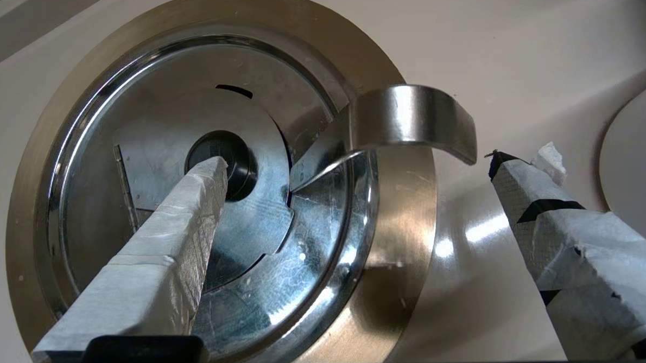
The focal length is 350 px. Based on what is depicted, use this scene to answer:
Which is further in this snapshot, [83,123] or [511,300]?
[83,123]

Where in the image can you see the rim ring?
(410, 239)

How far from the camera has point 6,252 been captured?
25.2cm

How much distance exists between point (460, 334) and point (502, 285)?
0.035 metres

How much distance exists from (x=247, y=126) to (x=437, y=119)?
0.160 m

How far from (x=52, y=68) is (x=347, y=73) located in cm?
24.2

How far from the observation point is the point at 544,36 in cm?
20.2

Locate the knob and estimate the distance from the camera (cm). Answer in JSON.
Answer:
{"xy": [241, 160], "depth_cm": 20.3}

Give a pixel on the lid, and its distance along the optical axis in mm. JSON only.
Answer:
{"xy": [317, 244], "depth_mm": 200}

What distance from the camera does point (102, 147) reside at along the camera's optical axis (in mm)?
253

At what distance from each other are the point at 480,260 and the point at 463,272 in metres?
0.011

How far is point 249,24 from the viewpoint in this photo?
0.239 meters

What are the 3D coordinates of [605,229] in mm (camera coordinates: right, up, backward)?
(67, -11, -81)

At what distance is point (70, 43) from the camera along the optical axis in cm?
28.2

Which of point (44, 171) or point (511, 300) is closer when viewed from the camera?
point (511, 300)

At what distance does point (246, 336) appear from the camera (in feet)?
0.653

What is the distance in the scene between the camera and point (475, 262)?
19.1cm

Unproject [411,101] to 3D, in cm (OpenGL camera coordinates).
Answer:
(2.1, 1.9, -8.3)

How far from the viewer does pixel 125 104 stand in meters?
0.255
